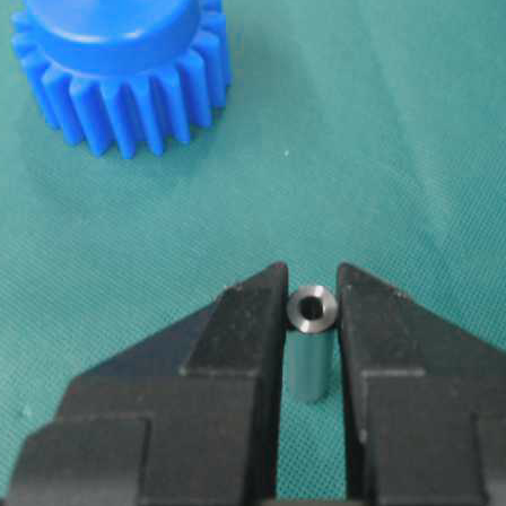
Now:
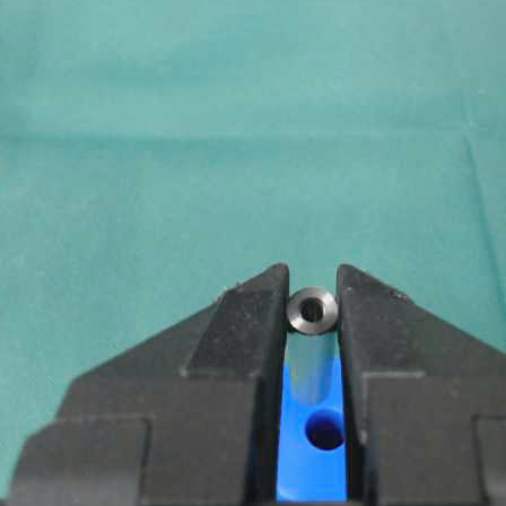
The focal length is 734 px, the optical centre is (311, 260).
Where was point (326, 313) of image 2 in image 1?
moved
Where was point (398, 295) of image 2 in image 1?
on the gripper
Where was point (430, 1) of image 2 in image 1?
out of view
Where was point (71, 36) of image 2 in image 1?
out of view
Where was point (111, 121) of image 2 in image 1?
out of view
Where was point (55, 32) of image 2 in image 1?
out of view
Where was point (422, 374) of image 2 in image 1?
on the gripper
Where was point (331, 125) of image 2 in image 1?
out of view
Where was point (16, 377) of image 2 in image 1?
out of view
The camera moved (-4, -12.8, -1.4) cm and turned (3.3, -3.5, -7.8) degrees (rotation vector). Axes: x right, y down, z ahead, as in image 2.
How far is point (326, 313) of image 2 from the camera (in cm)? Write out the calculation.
Same point in image 1: it moved, so can't triangulate
Depth ≈ 14.7 cm
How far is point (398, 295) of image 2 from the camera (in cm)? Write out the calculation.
Same point in image 1: it moves with the camera, so can't triangulate
Depth ≈ 13.0 cm
